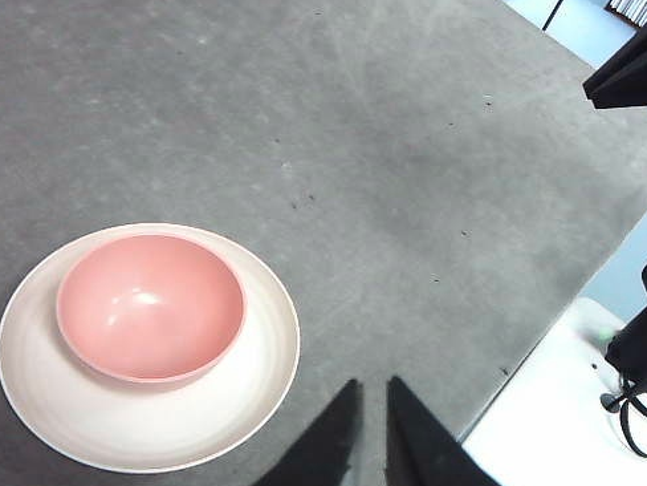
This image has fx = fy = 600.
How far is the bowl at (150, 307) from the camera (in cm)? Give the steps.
Physical size ≈ 11.1 cm
Opposite edges: (149, 235), (149, 380)
Size in the image = 380 − 235 = 145 px
Distance = focal length × physical size ÷ size in the image = 600 × 11.1 ÷ 145 = 45.9 cm
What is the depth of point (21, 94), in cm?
57.1
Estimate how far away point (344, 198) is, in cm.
61.7
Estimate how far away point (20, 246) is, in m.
0.475
